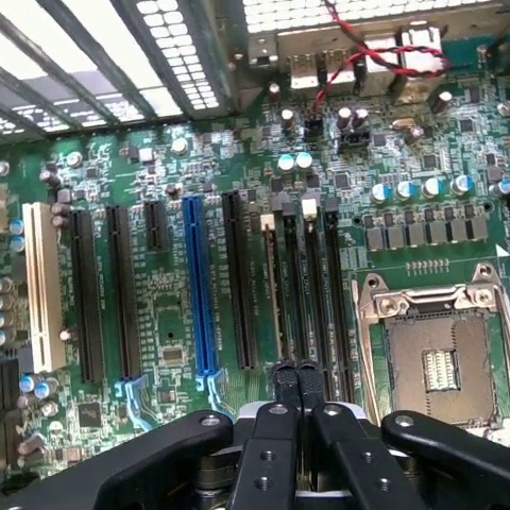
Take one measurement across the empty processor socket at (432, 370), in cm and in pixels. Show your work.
Real size ≈ 4.9 cm
Edge pixels: (389, 375), (489, 364)
Apparent size = √((489 − 389)² + (375 − 364)²) = 101 px
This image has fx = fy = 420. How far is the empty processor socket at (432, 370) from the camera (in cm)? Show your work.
Depth = focal length × real size / apparent size = 420 × 4.9 / 101 = 20.4 cm
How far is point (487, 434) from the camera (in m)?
0.20
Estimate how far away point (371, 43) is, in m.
0.19
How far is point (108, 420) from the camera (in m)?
0.22
